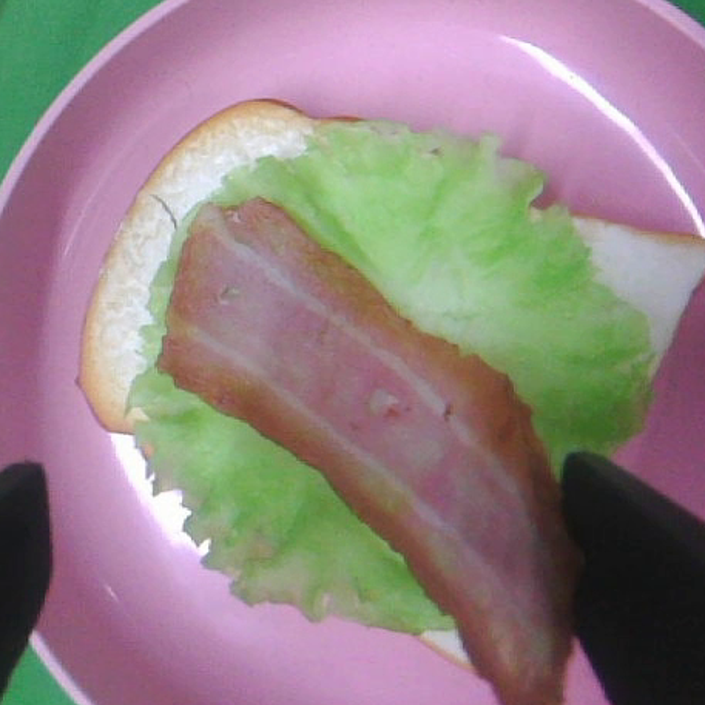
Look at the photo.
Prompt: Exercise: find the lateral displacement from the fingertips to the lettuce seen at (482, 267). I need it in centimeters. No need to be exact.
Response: Probably 4 centimeters to the right.

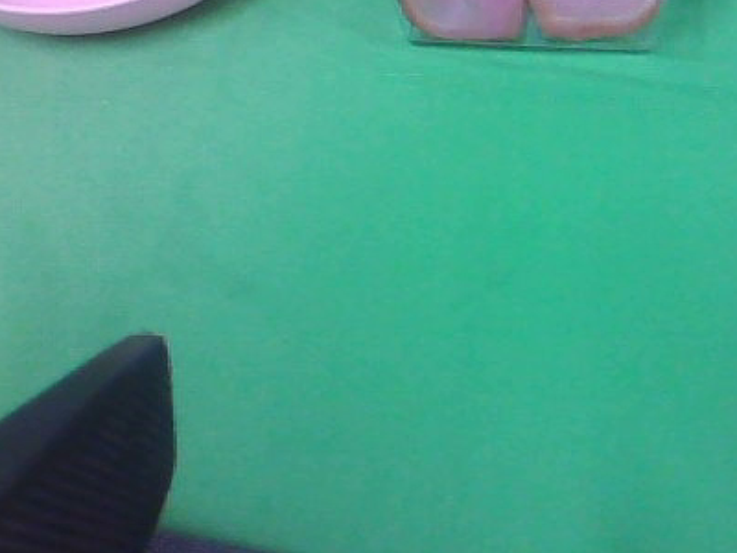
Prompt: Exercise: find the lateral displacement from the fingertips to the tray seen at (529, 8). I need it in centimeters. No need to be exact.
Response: Probably 3 centimeters to the right.

